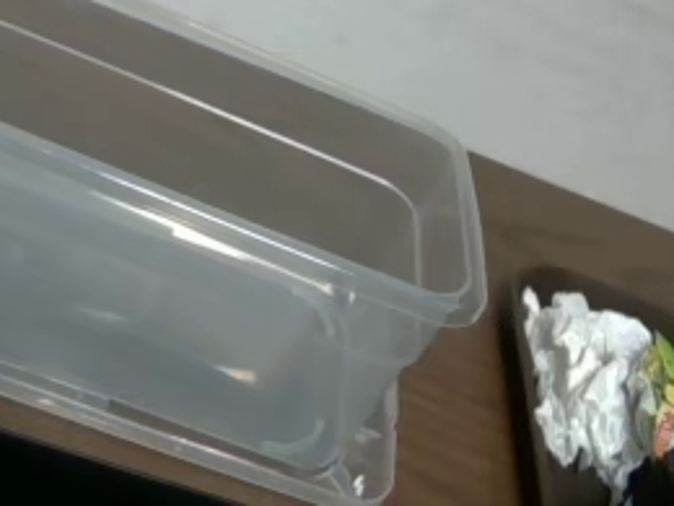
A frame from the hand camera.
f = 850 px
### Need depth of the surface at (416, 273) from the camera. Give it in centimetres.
33.3 cm

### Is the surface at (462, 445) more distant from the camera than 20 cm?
yes

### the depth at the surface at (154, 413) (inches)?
12.1 in

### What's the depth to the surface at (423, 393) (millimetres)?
388 mm

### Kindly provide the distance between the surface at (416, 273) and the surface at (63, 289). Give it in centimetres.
13.4 cm

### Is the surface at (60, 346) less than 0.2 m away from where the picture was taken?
no

